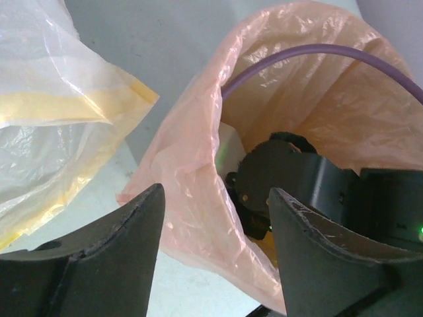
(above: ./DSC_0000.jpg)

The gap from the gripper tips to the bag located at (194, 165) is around 1.2 inches.
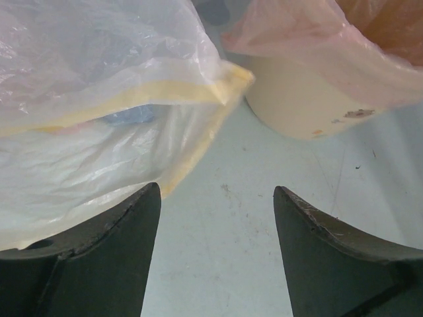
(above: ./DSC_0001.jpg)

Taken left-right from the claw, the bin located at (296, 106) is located 4.2 inches to the right.
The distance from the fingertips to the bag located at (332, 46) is 7.4 inches.
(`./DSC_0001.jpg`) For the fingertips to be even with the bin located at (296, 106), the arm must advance 8.4 inches.
